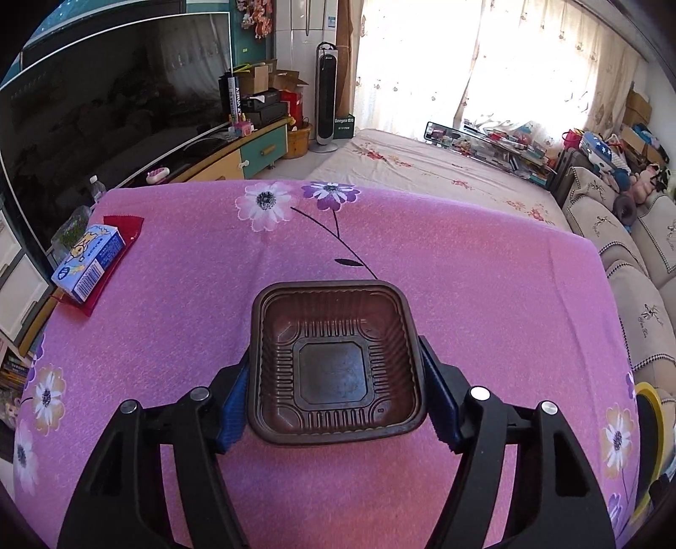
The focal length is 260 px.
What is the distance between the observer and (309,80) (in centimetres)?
163.3

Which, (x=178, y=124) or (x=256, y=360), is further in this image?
(x=178, y=124)

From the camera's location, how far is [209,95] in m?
1.191

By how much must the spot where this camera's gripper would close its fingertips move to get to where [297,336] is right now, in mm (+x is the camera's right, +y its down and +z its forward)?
(-16, -10, -21)

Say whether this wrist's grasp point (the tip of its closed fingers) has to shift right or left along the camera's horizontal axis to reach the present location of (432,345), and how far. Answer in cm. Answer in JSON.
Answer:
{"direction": "right", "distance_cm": 5.7}

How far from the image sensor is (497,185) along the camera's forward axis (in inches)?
58.75

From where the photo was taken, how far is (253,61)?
1.357 metres

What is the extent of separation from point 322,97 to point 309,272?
2.118 meters

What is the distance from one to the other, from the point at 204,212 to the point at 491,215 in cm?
24.4

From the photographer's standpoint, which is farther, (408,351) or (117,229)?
(117,229)

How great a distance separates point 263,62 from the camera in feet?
4.062

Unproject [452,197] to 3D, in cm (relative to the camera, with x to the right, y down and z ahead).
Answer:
(64.8, -45.1, 129.0)

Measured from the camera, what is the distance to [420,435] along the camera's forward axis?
0.352 feet

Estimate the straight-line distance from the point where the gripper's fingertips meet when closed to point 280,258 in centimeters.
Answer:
7.4

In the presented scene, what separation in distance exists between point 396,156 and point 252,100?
40.73 inches

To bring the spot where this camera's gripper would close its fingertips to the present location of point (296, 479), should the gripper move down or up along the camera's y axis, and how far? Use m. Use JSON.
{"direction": "down", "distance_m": 0.058}

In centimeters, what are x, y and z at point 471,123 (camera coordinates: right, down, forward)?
(131.0, -148.3, 192.2)

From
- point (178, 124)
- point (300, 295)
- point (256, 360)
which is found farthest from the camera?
point (178, 124)

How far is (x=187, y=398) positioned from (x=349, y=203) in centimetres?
16.7

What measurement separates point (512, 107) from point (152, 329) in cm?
283.0

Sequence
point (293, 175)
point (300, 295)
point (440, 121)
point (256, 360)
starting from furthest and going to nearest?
1. point (440, 121)
2. point (293, 175)
3. point (300, 295)
4. point (256, 360)

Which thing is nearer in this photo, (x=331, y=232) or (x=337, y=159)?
(x=331, y=232)

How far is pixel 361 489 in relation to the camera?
90 millimetres

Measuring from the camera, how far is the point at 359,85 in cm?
198.1

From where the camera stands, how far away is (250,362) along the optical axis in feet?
0.281

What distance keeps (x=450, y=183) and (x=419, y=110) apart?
3.878 ft

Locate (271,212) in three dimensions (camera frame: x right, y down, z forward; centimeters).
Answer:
(-4.8, -4.9, 18.7)
